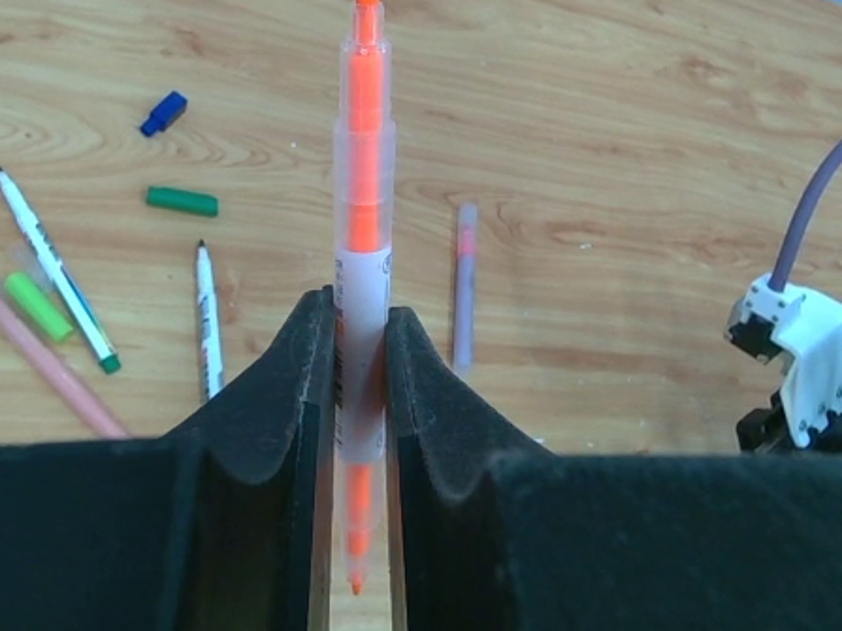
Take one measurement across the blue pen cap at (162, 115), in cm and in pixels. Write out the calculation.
Actual size ~ 3.4 cm
Edges: (143, 135), (181, 96)
Size in pixels = sqrt((181 - 143)**2 + (135 - 96)**2) = 54 px
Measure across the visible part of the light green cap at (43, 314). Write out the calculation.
Actual size ~ 4.5 cm
Edges: (8, 276), (65, 338)
Size in pixels = sqrt((65 - 8)**2 + (338 - 276)**2) = 84 px
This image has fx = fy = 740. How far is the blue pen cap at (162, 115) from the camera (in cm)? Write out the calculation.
Depth = focal length * actual size / size in pixels = 740 * 3.4 / 54 = 46.6 cm
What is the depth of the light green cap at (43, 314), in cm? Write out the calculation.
Depth = focal length * actual size / size in pixels = 740 * 4.5 / 84 = 39.6 cm
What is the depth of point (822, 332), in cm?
36.8
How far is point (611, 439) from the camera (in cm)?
47.3
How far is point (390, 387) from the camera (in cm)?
11.0
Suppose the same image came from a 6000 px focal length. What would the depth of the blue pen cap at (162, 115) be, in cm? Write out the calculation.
Depth = focal length * actual size / size in pixels = 6000 * 3.4 / 54 = 377.8 cm
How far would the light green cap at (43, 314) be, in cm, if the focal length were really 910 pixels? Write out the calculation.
Depth = focal length * actual size / size in pixels = 910 * 4.5 / 84 = 48.8 cm
